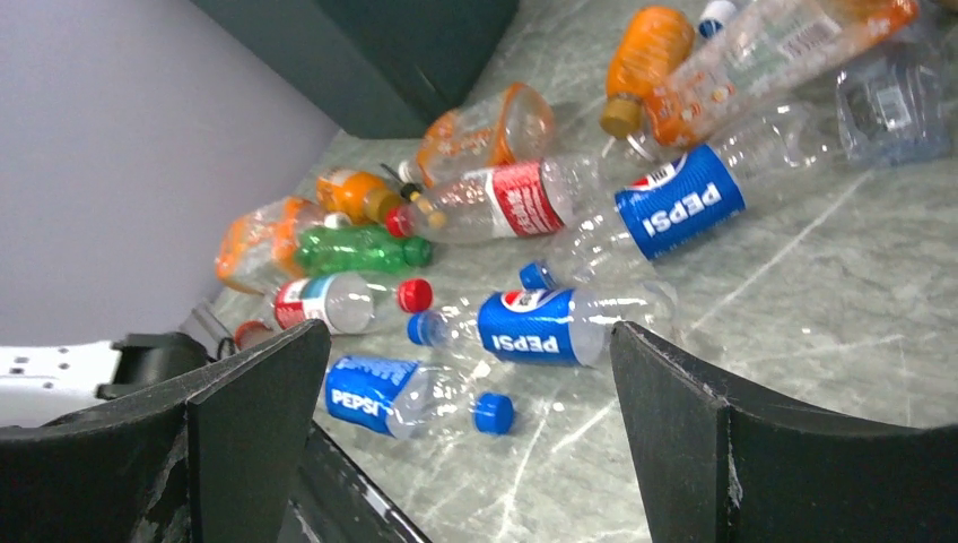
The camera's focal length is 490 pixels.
### Which of the blue cap at pixel (494, 415) or the green bottle at pixel (354, 248) has the larger y coordinate if y increases downward in the image?
the blue cap

### With +z pointing forward from the camera, does the green bottle at pixel (354, 248) have the greater z coordinate compared with the blue cap at pixel (494, 415)?
yes

